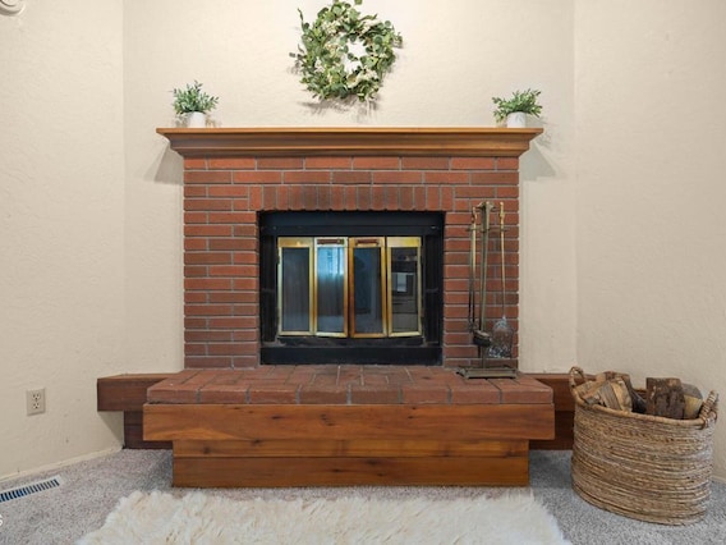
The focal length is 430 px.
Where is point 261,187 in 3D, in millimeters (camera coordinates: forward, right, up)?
(1952, -468, 391)

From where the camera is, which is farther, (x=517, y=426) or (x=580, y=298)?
(x=580, y=298)

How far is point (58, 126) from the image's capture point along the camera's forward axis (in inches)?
70.2

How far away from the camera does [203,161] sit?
76.2 inches

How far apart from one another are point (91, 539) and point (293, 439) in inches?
26.3

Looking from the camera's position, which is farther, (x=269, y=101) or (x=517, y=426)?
(x=269, y=101)

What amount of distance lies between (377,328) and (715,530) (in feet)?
4.52

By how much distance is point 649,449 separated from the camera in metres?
1.42

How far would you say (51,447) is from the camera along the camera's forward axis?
1767mm

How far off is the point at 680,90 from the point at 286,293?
75.5 inches

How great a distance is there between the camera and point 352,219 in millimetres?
2040

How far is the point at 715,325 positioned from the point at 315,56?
2024mm

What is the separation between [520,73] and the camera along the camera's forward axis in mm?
2007

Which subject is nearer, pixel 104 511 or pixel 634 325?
pixel 104 511

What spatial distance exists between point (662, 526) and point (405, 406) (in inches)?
35.6

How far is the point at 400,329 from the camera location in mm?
2075

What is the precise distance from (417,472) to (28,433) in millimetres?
1575

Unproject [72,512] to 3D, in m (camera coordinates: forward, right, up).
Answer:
(1.45, -1.00, -0.83)

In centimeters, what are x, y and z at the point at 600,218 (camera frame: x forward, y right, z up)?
(196, 108, 25)

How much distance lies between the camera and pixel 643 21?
186cm

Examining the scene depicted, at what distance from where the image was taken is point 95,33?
73.8 inches
